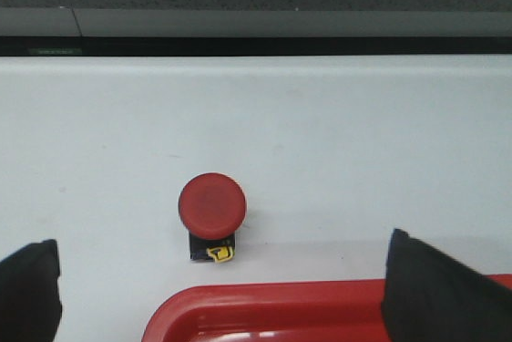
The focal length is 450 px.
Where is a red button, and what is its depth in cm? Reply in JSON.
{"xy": [211, 203], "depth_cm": 25.1}
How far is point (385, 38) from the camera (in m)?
0.391
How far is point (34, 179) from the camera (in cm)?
33.2
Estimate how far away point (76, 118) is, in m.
0.354
